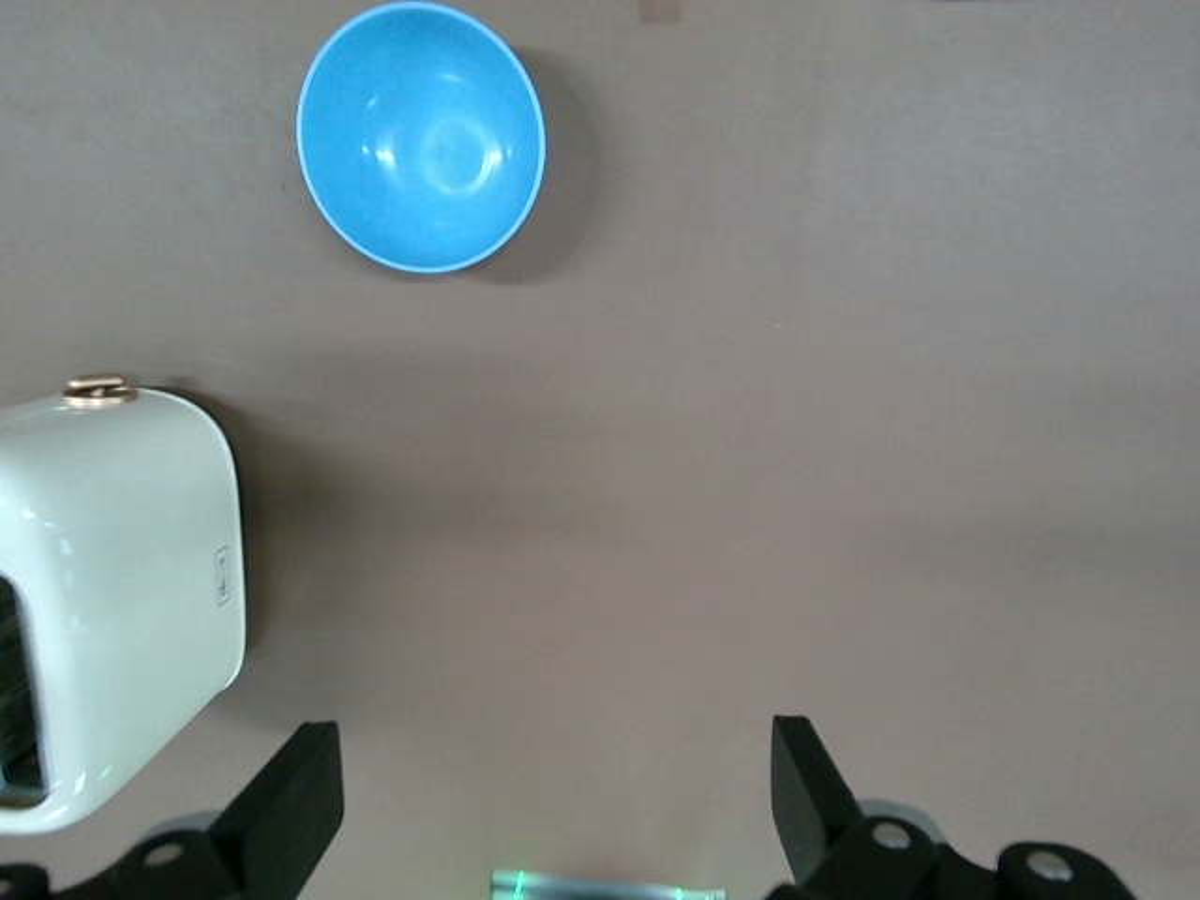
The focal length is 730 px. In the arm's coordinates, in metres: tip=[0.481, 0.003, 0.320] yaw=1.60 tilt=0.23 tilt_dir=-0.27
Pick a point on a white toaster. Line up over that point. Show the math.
White toaster: at (122, 595)
Where the gripper would land: (623, 401)
Offset right in the image ≈ -0.269 m
Offset up in the image ≈ -0.075 m
Image right, in the arm's axes = (cos(yaw), sin(yaw)) = (cos(1.60), sin(1.60)) = (-0.029, 1.000)
Image up, in the arm's axes = (-sin(yaw), cos(yaw)) = (-1.000, -0.029)
Move = offset right × image right + offset up × image up = -0.269 × (-0.029, 1.000) + (-0.075) × (-1.000, -0.029) = (0.083, -0.267) m
Target = tip + move = (0.481, 0.003) + (0.083, -0.267) = (0.564, -0.264) m
Distance to move = √(0.083² + (-0.267)²) = 0.280 m
Lined up before moving (within 0.02 m)? 0.280 ≥ 0.02, so no
